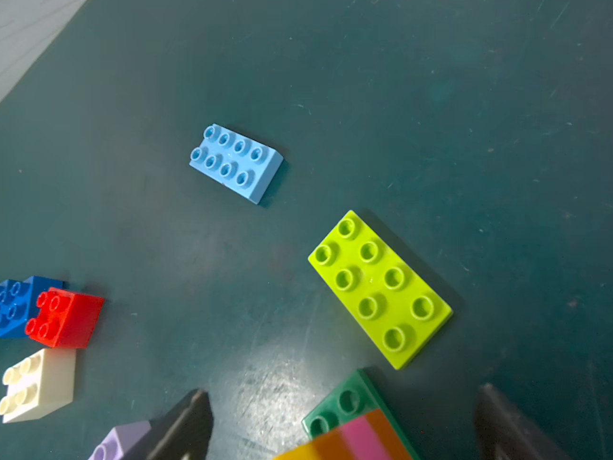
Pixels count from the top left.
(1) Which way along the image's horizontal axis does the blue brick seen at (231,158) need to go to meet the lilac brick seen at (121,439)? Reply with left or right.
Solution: left
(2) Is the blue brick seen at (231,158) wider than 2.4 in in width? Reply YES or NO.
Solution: NO
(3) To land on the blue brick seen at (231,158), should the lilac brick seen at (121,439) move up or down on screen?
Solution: up
